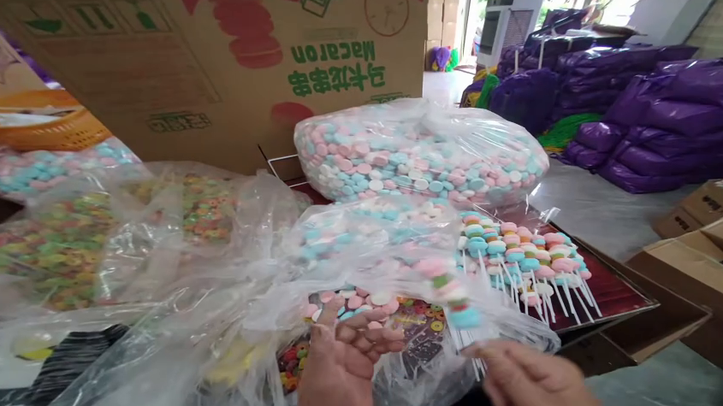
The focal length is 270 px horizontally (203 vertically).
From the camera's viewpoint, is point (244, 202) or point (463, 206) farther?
point (244, 202)

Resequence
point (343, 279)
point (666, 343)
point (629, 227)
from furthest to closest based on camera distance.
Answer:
point (629, 227), point (666, 343), point (343, 279)

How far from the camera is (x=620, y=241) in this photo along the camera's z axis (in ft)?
3.70

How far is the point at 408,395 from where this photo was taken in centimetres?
25.2

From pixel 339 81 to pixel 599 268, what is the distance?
735 millimetres

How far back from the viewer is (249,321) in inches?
11.35

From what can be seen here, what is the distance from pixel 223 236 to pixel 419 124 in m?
0.48

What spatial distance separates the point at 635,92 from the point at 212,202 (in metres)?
2.20

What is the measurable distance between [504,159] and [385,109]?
0.29 metres

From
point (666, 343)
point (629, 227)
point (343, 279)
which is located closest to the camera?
point (343, 279)

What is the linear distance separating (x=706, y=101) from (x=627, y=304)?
1668mm

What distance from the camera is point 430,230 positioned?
12.90 inches

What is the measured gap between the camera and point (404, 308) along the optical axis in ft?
1.17

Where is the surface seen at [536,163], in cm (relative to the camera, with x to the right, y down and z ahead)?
(34.3, -10.3, 50.6)

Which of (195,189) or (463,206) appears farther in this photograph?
(195,189)

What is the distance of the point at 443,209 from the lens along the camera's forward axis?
0.44 metres

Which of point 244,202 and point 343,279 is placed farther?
point 244,202

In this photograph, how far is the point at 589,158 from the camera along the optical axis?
5.411ft

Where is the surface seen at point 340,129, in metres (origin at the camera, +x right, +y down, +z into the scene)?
(-0.031, -0.159, 0.508)

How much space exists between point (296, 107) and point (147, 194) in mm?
407

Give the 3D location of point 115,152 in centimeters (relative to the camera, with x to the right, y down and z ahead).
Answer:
(-50.5, -12.6, 68.6)

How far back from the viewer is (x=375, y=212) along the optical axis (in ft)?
1.50

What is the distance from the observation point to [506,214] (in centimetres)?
47.9
